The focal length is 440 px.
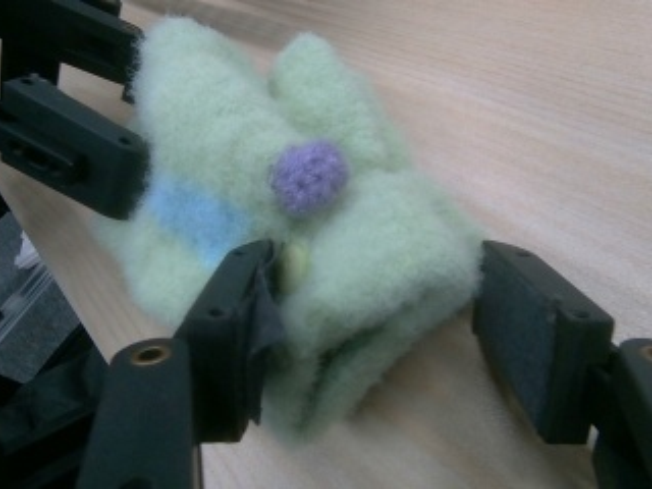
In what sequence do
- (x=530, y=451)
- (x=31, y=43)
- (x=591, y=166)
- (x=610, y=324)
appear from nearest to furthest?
(x=610, y=324)
(x=530, y=451)
(x=591, y=166)
(x=31, y=43)

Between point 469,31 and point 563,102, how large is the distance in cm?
4.7

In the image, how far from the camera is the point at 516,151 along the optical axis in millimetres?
124

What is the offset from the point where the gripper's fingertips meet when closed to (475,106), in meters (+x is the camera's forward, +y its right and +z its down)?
(0.025, 0.036, -0.049)

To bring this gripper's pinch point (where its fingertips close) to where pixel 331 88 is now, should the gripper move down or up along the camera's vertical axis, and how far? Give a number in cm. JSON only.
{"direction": "up", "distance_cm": 4.4}

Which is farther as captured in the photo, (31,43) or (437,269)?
(31,43)

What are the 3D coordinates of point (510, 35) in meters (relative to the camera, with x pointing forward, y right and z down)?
(0.144, 0.061, -0.069)

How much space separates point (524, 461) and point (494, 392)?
0.015 m

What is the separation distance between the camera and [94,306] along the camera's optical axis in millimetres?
167

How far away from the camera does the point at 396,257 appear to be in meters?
0.080

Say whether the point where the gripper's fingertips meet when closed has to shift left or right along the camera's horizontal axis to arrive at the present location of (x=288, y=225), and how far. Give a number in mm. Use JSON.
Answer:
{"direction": "left", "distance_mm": 19}

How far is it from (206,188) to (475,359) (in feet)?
0.249

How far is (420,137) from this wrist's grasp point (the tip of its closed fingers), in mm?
53

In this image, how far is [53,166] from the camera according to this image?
3.88 inches

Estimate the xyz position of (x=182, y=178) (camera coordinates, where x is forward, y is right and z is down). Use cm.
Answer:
(10.3, -3.3, -1.5)

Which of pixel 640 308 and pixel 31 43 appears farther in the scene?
pixel 31 43

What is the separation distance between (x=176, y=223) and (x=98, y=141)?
0.023m

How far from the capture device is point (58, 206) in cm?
20.6

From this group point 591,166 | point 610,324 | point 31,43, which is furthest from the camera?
point 31,43

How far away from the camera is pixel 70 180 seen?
9.9 centimetres

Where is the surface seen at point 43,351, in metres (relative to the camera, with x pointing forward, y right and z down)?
(1.115, -0.705, 0.268)

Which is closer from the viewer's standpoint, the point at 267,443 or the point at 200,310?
the point at 200,310

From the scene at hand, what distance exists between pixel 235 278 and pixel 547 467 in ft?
0.243

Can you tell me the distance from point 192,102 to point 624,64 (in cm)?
12.0

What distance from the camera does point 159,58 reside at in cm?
11.2

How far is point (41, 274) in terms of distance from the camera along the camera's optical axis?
4.121 ft

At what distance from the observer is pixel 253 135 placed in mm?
110
